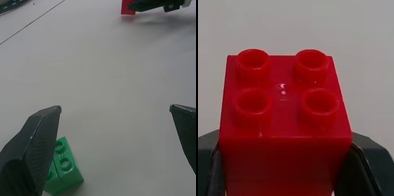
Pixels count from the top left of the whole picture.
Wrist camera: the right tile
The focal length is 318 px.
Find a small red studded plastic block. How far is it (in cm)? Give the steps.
Position in the image: (283, 128)
Endpoints: (219, 129), (351, 131)
Apparent size = sqrt((351 - 219)^2 + (131 - 129)^2) = 132 px
Actual size: about 3.1 cm
Depth = focal length * actual size / apparent size = 318 * 3.1 / 132 = 7.5 cm
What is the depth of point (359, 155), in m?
0.07
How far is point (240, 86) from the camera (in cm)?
8.6
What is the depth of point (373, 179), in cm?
6.5
